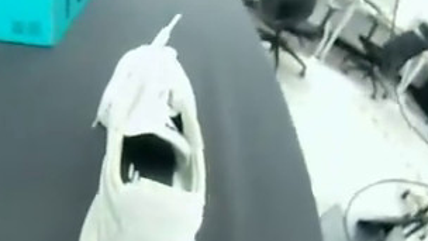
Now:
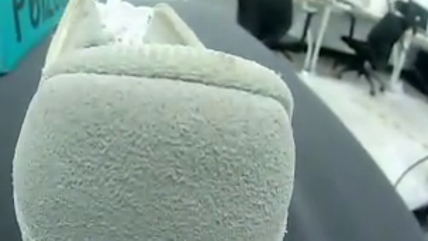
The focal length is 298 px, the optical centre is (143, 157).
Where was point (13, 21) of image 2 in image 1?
[65, 2]
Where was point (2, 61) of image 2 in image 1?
[53, 36]
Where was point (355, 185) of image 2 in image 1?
[284, 199]
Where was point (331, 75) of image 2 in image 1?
[339, 67]
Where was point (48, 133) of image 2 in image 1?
[132, 183]
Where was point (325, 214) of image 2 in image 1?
[254, 213]
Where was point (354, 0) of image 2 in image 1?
[381, 5]
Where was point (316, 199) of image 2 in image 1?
[251, 202]
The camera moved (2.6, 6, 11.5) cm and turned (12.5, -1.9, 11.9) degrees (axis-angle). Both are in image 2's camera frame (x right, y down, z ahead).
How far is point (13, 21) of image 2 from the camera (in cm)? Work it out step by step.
In image 1: (65, 2)
Lens distortion: too large to triangulate
Depth ≈ 33.4 cm
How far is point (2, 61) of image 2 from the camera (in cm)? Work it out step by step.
In image 1: (53, 36)
Lens distortion: too large to triangulate
Depth ≈ 32.3 cm
